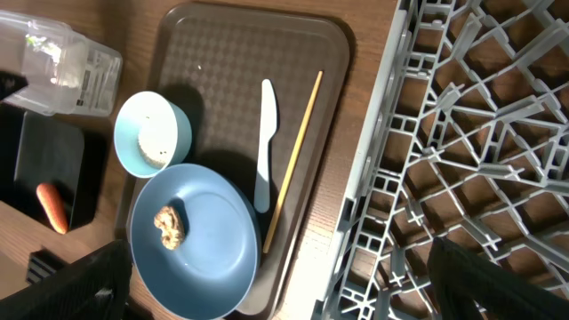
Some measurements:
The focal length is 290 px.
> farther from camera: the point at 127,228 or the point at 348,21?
The point at 127,228.
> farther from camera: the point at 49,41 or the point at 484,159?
The point at 49,41.
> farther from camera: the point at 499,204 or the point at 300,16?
The point at 300,16.
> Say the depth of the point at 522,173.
27.0cm.
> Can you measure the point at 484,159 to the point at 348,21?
21.2cm.
